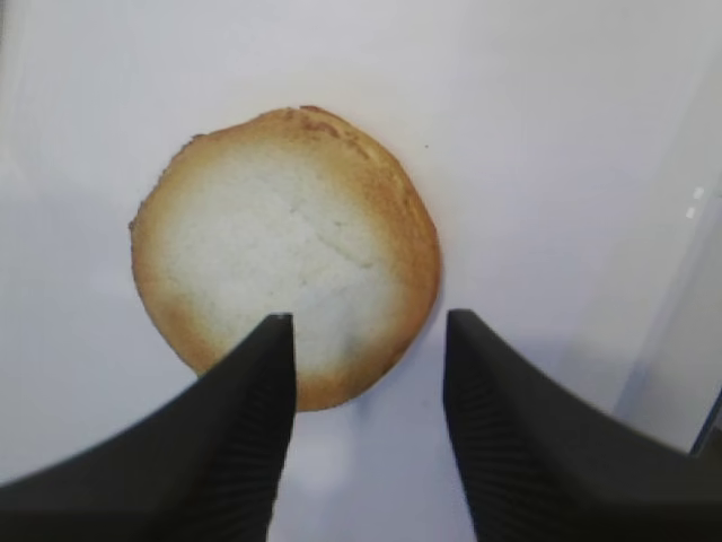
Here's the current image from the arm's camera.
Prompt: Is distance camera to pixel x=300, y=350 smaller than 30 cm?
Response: yes

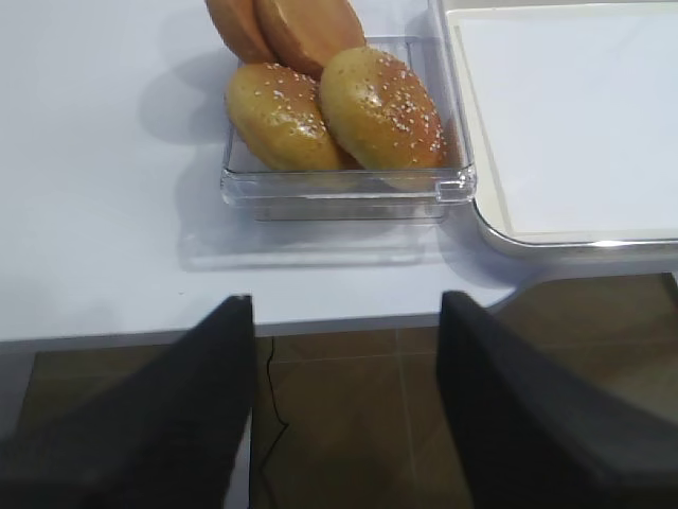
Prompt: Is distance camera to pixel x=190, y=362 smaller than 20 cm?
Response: yes

